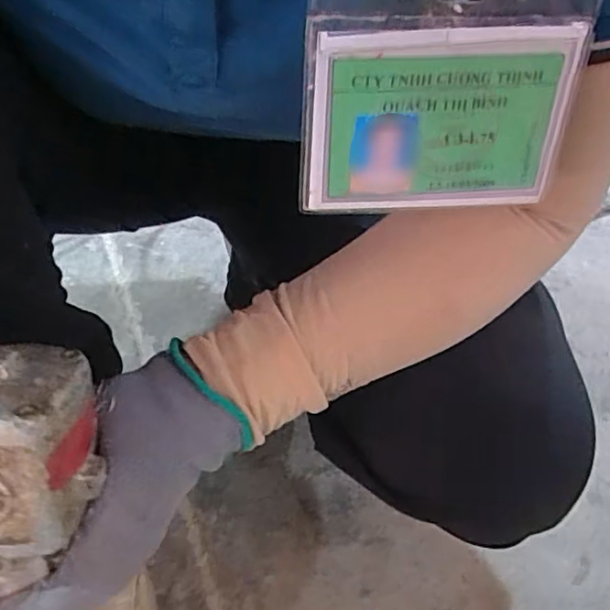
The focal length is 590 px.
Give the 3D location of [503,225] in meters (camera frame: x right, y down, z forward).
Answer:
(0.094, -0.038, 0.276)

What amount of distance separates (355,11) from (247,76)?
6.5cm

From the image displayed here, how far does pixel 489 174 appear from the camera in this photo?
227 millimetres

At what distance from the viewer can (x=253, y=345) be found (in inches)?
10.48

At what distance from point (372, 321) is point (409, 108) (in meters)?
0.100

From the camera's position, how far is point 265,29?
8.75 inches

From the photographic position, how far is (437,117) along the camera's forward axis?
0.210 metres

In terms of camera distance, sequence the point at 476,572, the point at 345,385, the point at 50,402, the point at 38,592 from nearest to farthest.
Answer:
the point at 50,402 < the point at 38,592 < the point at 345,385 < the point at 476,572

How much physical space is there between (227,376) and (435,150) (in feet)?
0.424

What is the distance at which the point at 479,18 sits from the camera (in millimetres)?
194

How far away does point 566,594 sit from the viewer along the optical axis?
17.79 inches

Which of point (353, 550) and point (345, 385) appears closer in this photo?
point (345, 385)

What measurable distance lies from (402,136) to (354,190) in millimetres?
26

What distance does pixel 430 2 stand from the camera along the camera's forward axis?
0.188 m

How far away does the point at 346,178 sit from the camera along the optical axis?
0.218m

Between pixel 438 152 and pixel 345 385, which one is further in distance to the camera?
pixel 345 385

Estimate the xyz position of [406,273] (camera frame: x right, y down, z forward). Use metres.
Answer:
(0.047, -0.015, 0.270)

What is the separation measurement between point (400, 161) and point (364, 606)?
0.350 meters

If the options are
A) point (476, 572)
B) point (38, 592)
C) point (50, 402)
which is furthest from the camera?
point (476, 572)

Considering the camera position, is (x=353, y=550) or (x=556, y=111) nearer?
(x=556, y=111)

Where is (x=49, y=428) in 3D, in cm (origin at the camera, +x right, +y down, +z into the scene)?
(-8.7, 4.2, 20.3)

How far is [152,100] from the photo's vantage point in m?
0.244

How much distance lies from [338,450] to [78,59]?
0.819ft
